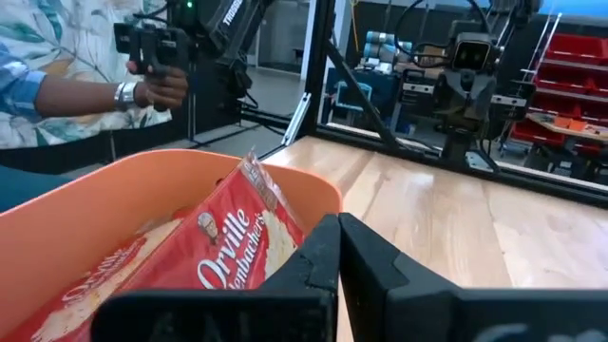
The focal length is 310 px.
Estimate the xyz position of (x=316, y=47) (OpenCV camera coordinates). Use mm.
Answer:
(27, -286, 703)

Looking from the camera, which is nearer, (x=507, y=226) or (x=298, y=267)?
(x=298, y=267)

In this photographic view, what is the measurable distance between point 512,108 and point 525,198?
0.831ft

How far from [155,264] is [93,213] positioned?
143 mm

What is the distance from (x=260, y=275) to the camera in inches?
6.32

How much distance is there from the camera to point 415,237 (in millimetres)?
425

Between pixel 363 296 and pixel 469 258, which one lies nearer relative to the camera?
pixel 363 296

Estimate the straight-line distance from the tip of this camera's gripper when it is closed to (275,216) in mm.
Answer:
97

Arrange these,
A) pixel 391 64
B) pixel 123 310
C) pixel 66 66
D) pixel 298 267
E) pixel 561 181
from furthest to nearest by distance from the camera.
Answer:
1. pixel 391 64
2. pixel 66 66
3. pixel 561 181
4. pixel 298 267
5. pixel 123 310

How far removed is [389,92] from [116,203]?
256.9cm

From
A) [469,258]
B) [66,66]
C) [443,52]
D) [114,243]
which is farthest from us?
[66,66]

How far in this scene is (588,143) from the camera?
2.535 m

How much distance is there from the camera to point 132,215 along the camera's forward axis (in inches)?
10.19

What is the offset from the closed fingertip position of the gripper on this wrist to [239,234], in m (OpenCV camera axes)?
(-0.045, 0.014, 0.053)

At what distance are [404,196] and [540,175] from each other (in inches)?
15.31

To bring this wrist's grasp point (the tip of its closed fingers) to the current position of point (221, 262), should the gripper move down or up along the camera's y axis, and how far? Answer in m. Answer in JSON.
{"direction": "down", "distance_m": 0.023}

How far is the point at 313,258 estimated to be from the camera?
70 millimetres

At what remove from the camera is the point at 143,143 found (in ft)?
8.190

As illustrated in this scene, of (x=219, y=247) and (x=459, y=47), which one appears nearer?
(x=219, y=247)

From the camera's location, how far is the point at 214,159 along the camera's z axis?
0.293 meters

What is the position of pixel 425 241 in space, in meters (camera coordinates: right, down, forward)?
(0.165, 0.095, 0.421)

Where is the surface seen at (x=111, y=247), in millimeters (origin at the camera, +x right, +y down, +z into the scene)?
(-151, 58, 237)

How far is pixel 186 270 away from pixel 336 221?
67mm

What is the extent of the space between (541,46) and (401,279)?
4.549 metres

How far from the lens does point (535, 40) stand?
3.507m

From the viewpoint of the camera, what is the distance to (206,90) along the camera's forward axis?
301.0 cm

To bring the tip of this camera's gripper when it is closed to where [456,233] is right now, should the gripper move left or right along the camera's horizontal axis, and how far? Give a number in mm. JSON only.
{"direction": "right", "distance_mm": 214}
